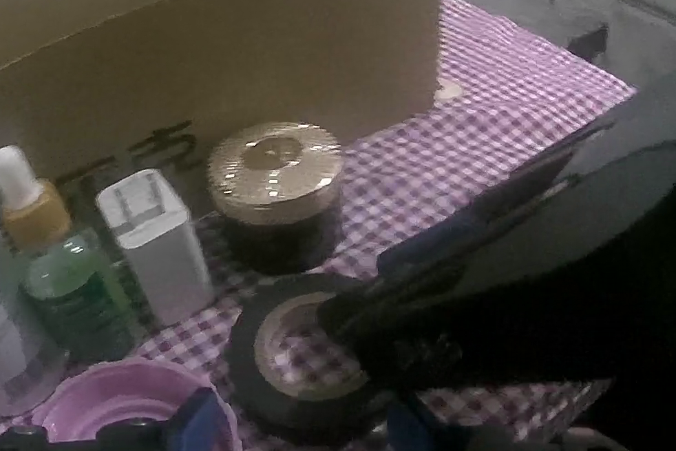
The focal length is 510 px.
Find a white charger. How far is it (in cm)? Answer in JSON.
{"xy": [157, 246], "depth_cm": 17.7}
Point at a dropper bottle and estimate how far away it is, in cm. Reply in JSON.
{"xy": [71, 277], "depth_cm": 16.0}
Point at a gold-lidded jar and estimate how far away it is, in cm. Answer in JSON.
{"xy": [275, 194], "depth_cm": 18.8}
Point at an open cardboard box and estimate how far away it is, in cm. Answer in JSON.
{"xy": [175, 43], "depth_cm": 17.7}
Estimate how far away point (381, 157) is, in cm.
26.3
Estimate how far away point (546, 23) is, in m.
1.59
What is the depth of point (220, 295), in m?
0.21
